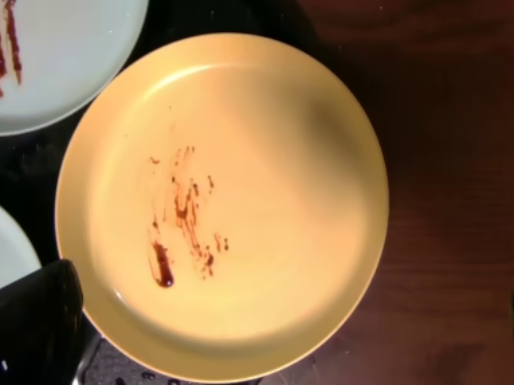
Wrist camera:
**How far left/right must the TCP travel to sit in line with the yellow plate at pixel 266,145 in cm?**
Left 1.5 cm

**Is the yellow plate at pixel 266,145 beyond where the jaws end up after a 40 cm advance along their pointing direction?**
No

